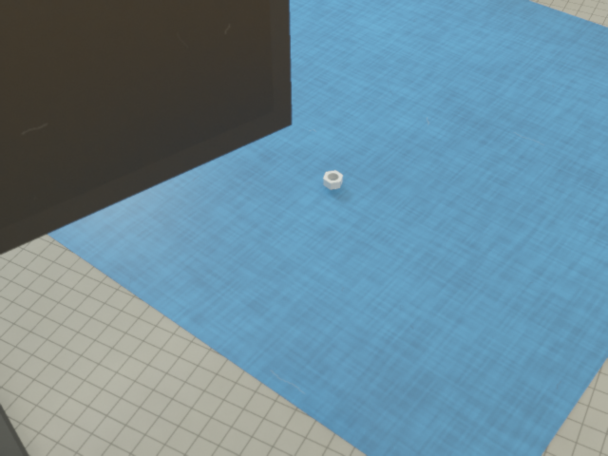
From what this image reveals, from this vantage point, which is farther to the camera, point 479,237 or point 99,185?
point 479,237

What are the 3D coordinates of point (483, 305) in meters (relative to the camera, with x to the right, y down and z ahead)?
(0.086, 0.037, 0.394)

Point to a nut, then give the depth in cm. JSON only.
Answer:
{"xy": [334, 182], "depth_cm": 45.1}

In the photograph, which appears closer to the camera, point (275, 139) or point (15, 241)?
point (15, 241)

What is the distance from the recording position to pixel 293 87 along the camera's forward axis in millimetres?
525

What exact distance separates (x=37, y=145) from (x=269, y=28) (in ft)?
0.300

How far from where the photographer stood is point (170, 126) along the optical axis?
29.3 cm

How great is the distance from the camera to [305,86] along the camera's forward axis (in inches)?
20.71

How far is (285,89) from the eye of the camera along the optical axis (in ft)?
1.046

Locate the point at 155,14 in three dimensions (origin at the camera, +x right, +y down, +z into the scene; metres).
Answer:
(-0.048, -0.068, 0.263)

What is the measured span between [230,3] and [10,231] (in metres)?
0.107

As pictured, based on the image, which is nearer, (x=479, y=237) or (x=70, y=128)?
(x=70, y=128)

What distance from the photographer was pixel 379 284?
40.4 cm

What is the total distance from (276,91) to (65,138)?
0.086 metres

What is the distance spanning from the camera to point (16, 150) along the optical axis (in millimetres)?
260

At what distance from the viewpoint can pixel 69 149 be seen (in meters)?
0.273

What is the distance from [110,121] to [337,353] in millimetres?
157

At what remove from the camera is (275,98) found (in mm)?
318
